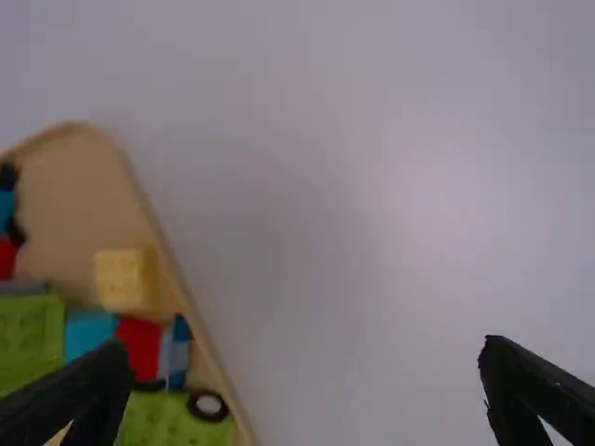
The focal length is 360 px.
**depth from camera for the table at (x=418, y=205)
[mm] No need to be exact. Return JSON.**
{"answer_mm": 244}

**depth from camera for the tray at (x=75, y=195)
[mm] No need to be exact. Return JSON.**
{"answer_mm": 261}

**depth from camera for the worktop at (x=353, y=233)
[mm] No need to be exact. Return JSON.**
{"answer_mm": 249}

**depth from camera for the spot at pixel (x=126, y=77)
[mm] No need to be exact. Return JSON.**
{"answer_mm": 254}

**depth from camera for the spot at pixel (x=378, y=71)
[mm] No need to be exact. Return JSON.**
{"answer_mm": 239}

**depth from camera for the spot at pixel (x=415, y=341)
[mm] No need to be exact. Return JSON.**
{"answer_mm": 252}

